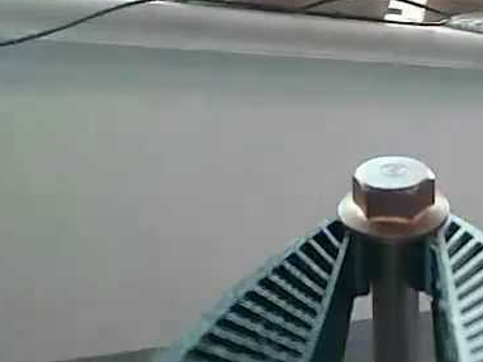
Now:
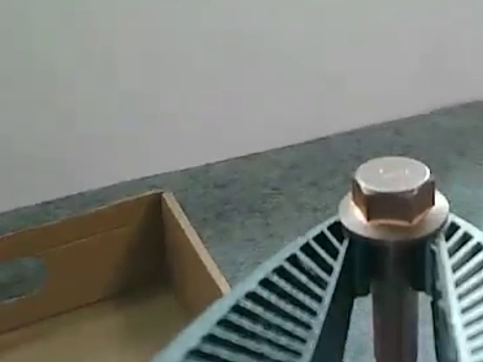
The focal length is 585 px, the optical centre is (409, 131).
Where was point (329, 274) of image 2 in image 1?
on the gripper
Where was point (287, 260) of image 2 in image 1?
on the gripper
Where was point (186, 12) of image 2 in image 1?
[343, 178]
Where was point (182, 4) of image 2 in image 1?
[341, 171]
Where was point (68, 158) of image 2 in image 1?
hidden
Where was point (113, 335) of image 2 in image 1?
out of view
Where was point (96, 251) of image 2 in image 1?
out of view
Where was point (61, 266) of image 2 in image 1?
out of view
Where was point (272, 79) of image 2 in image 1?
hidden
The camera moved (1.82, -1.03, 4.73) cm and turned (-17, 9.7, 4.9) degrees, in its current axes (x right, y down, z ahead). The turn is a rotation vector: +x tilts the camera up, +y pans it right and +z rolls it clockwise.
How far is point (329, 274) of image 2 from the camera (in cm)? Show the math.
Same point in image 1: it moves with the camera, so can't triangulate
Estimated depth ≈ 10.7 cm
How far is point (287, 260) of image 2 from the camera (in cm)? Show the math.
Same point in image 1: it moves with the camera, so can't triangulate
Estimated depth ≈ 10.7 cm
